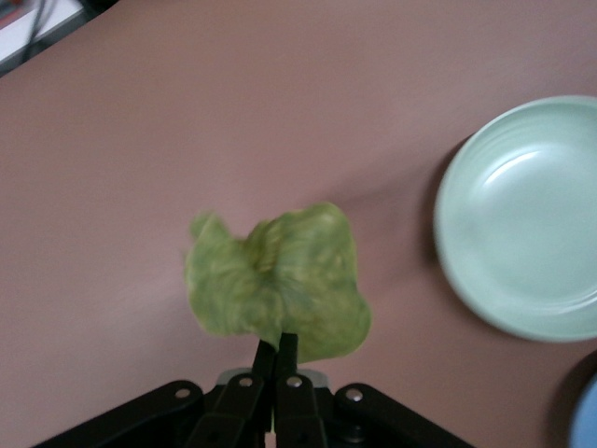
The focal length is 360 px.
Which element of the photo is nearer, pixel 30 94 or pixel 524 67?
pixel 524 67

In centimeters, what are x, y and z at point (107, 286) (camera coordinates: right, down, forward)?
(-18.6, 5.6, 34.6)

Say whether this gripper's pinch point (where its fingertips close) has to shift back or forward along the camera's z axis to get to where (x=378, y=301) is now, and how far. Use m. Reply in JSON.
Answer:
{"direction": "forward", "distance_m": 0.160}

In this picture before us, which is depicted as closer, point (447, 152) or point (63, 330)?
point (447, 152)

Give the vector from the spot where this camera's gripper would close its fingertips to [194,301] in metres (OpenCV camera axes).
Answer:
(-0.039, -0.028, 0.004)

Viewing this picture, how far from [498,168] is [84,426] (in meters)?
0.330

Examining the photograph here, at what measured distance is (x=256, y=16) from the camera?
333 mm

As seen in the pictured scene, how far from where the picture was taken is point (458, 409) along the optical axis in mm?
319

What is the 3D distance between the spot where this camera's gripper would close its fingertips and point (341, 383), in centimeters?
18.8

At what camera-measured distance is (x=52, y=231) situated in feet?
1.148

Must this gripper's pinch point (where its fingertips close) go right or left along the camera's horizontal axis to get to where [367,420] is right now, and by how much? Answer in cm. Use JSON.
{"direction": "right", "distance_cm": 2.8}

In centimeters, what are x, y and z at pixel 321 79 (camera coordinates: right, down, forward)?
(1.8, -13.5, 32.8)

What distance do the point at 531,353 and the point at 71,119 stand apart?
47.7 cm

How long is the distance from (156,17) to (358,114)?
21.4 centimetres

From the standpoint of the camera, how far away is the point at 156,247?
34.2 cm

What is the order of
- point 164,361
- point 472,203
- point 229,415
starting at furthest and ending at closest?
1. point 164,361
2. point 472,203
3. point 229,415

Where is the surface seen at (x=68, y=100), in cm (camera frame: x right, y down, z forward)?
(-22.6, -12.4, 34.8)

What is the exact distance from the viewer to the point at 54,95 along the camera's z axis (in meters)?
0.349

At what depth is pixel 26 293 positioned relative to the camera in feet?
1.156

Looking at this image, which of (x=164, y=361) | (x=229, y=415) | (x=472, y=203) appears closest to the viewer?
(x=229, y=415)

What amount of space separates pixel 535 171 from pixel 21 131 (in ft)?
1.575

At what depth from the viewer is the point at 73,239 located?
1.143 feet

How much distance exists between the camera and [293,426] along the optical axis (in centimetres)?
8.9

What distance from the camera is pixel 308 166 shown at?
32.9 centimetres

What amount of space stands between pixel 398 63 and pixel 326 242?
0.224 m

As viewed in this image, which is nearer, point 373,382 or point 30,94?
point 373,382

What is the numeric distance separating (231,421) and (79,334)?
1.083ft
